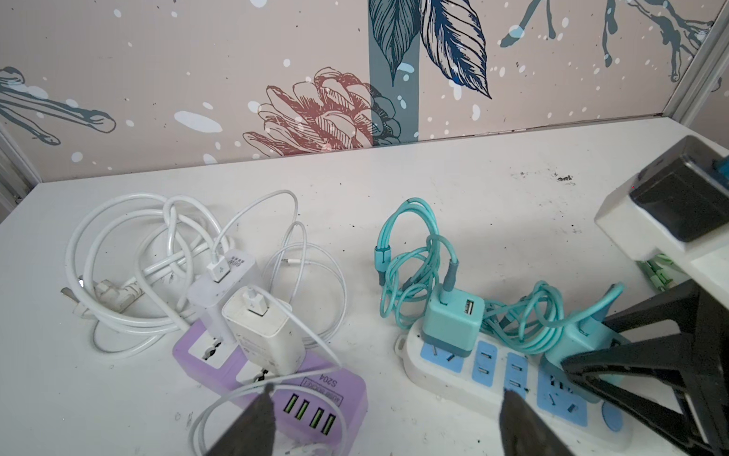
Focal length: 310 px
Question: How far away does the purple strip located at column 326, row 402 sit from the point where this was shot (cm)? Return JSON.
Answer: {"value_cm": 23}

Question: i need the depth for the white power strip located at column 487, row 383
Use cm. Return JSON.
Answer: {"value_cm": 23}

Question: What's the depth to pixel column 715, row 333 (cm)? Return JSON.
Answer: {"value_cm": 14}

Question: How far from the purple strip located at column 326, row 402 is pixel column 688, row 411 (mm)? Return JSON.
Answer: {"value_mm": 206}

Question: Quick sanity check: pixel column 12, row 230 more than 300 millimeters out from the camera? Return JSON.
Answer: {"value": true}

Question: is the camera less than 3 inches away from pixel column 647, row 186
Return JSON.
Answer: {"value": false}

